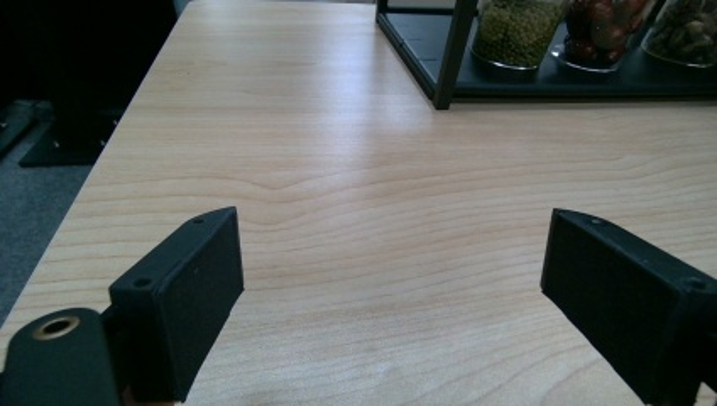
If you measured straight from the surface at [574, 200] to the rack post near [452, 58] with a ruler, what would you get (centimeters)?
Just about 11.5 cm.

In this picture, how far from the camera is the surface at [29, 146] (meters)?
Its depth is about 1.194 m.

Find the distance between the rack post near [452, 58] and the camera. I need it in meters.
About 0.237 m from the camera.

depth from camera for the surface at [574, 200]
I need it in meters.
Approximately 0.198 m.

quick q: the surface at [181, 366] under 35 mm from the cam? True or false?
false

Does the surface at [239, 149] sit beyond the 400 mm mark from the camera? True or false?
false

